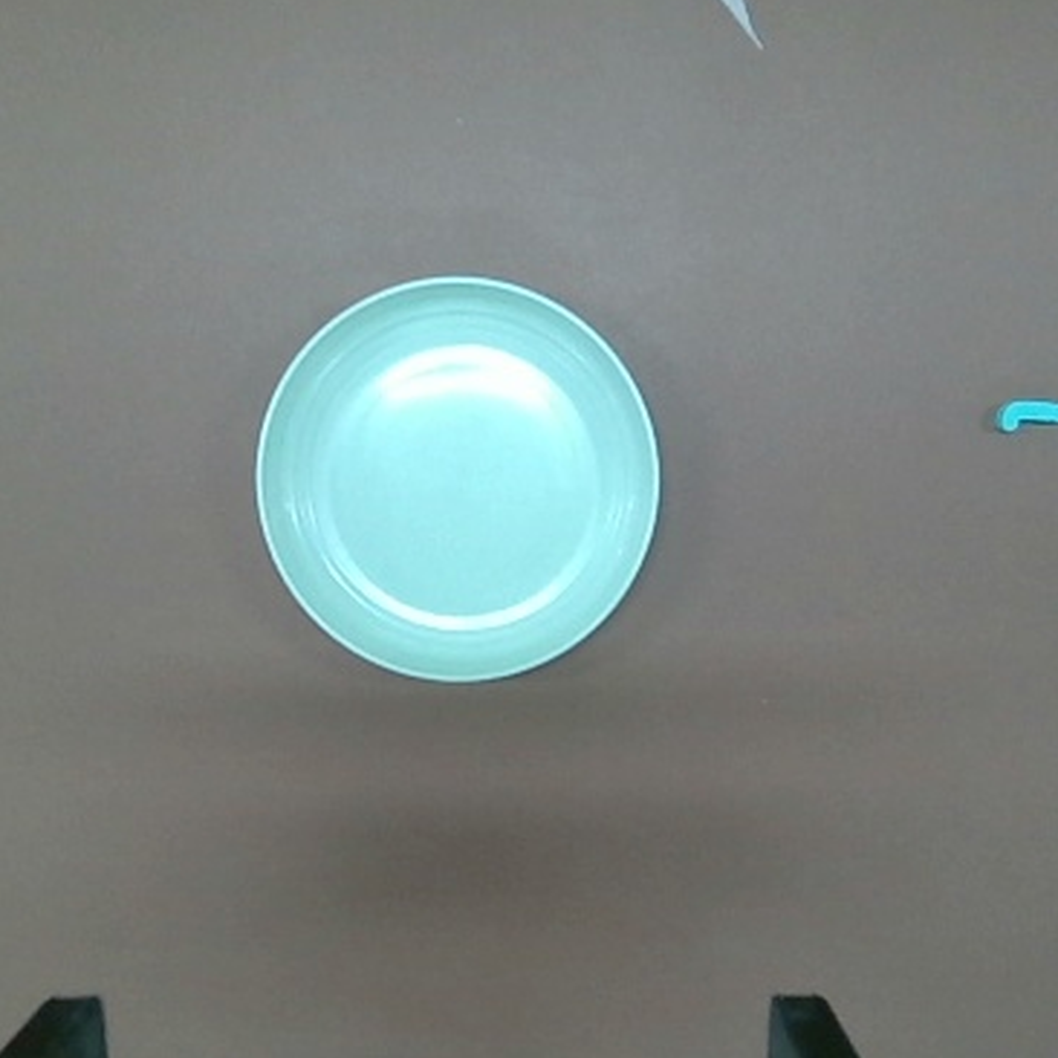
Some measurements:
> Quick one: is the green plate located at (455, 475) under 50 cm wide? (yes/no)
yes
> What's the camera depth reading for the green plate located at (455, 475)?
57.1 cm
